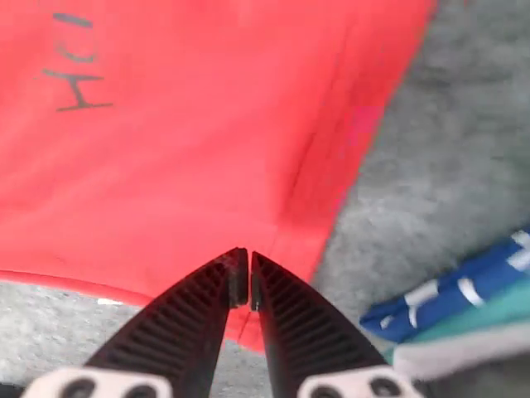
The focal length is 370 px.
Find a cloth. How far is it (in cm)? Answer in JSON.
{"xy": [483, 275], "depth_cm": 13.4}
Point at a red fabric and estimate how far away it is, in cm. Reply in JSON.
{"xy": [227, 137], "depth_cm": 12.2}
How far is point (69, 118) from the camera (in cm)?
12.4
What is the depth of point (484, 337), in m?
0.134
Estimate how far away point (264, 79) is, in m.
0.109
